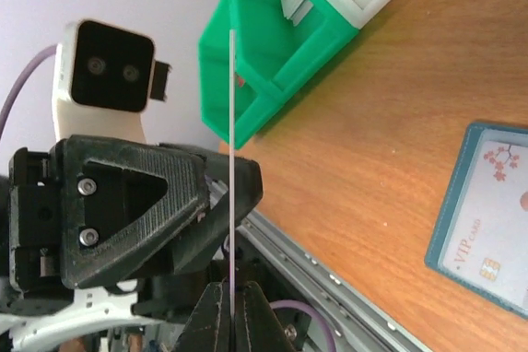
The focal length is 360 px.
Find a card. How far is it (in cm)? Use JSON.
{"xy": [479, 240], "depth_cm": 21.8}
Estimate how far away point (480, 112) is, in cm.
23.6
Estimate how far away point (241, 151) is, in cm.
55.5
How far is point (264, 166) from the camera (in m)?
0.487
